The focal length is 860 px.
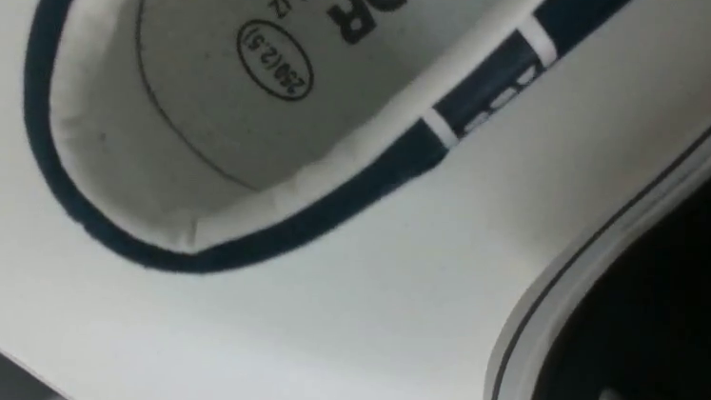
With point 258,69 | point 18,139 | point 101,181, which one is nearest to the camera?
point 101,181

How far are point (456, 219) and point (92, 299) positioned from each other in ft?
0.301

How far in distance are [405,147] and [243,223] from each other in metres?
0.026

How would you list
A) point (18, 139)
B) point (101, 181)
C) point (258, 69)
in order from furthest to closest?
point (18, 139)
point (258, 69)
point (101, 181)

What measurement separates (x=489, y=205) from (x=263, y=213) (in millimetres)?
86

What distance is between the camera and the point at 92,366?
0.218 m

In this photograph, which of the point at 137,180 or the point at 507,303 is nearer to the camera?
the point at 137,180

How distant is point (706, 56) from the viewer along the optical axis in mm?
185

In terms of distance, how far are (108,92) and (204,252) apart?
3.1cm

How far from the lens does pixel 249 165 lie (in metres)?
0.167

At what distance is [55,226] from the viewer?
20.6cm

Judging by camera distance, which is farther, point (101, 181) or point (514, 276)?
point (514, 276)

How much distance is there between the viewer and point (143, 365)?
21.7 cm

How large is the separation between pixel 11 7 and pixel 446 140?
0.371 ft

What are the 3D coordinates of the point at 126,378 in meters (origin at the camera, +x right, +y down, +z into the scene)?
(-0.059, 0.046, 0.219)

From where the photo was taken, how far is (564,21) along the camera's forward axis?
0.408 ft

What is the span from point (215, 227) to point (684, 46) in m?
0.113

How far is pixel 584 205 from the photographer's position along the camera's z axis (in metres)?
0.197

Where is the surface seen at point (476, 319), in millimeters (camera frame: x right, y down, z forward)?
(29, 29, 208)

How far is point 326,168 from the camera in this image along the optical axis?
12.5 cm

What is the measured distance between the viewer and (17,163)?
0.201 metres

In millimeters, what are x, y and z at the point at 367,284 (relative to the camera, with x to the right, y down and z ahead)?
(3, 20, 206)

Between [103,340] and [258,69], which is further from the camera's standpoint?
[103,340]
